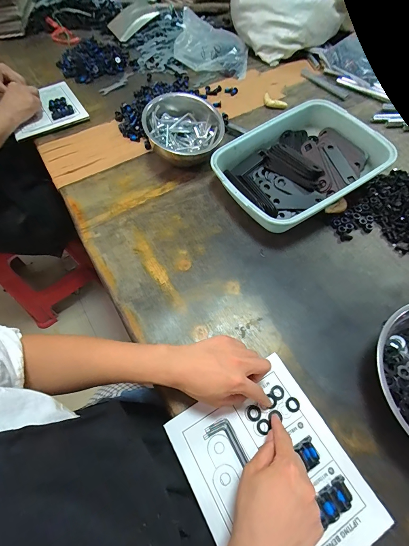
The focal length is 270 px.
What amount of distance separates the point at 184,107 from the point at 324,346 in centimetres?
58.5

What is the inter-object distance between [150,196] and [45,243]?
1.663 ft

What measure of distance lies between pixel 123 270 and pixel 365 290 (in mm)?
425

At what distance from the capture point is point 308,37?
831 mm

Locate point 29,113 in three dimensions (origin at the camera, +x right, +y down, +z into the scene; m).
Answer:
(-0.456, -0.415, 0.705)

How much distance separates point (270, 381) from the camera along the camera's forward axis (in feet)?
1.288

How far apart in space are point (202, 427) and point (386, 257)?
0.440 metres

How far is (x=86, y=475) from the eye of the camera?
219 millimetres

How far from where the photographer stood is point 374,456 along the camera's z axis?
0.345 meters

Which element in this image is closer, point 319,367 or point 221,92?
point 319,367

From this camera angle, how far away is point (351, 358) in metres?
0.403

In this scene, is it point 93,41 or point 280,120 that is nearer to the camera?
point 280,120

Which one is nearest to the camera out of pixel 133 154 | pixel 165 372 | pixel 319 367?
pixel 165 372

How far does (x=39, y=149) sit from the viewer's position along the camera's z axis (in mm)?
681

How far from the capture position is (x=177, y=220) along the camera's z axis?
0.549 m

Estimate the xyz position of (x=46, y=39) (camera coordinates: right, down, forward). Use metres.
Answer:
(-0.598, -0.879, 1.026)

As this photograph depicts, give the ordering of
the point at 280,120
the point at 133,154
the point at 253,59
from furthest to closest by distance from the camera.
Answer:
the point at 253,59, the point at 133,154, the point at 280,120

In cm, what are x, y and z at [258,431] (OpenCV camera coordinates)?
(7.3, 21.4, 36.0)

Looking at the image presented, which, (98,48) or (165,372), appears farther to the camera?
(98,48)

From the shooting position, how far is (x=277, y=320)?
0.443 metres

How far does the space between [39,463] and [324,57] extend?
1.121 meters

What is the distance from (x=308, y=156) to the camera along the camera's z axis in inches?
22.56

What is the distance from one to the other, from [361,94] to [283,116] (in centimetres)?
36.2
